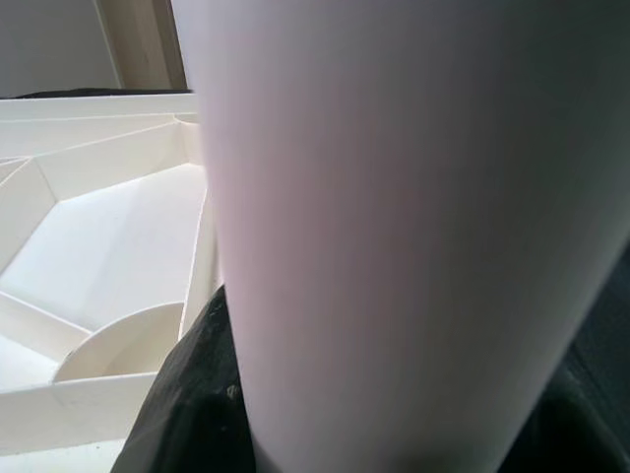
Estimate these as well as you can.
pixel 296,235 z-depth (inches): 2.1
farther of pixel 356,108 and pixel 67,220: pixel 67,220
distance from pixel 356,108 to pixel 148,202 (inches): 11.2
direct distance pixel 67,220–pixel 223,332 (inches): 10.6
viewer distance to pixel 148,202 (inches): 11.7
